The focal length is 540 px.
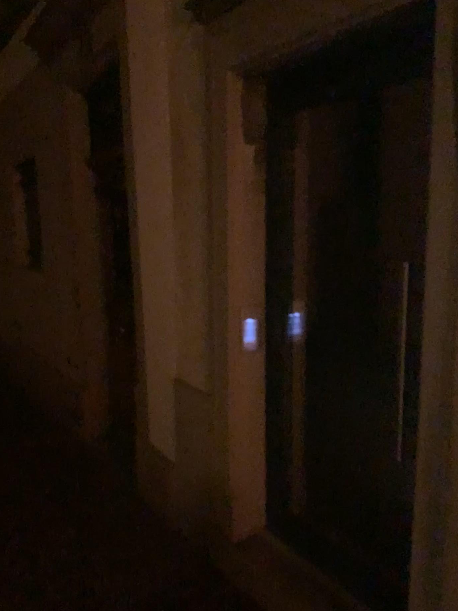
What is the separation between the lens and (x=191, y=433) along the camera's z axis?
257cm

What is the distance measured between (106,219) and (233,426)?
2.02 meters

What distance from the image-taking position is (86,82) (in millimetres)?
3498

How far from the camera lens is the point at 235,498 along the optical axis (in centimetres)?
232

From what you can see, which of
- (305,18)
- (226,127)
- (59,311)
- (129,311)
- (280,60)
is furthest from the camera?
(59,311)

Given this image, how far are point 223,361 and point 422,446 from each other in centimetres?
99

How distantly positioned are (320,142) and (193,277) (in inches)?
33.1

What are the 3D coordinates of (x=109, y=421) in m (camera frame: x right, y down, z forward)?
(-0.89, 0.86, 3.99)

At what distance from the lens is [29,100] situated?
4.33 meters

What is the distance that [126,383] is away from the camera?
3.80m

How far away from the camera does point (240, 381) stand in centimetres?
226

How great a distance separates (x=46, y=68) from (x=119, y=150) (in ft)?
3.46

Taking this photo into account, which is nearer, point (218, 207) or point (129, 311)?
point (218, 207)

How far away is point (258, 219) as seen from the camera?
2193 millimetres

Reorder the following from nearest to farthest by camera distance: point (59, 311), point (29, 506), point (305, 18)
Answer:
point (305, 18) → point (29, 506) → point (59, 311)

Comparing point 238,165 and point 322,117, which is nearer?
point 322,117

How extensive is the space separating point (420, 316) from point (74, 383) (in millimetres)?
3442

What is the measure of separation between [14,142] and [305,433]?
3.83 metres

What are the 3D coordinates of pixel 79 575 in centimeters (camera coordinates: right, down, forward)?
(-68, 122, 244)

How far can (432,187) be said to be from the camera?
1332 millimetres

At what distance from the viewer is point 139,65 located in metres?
2.64

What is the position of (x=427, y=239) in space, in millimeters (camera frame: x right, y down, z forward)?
(502, -167, 1358)

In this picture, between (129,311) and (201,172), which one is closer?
(201,172)
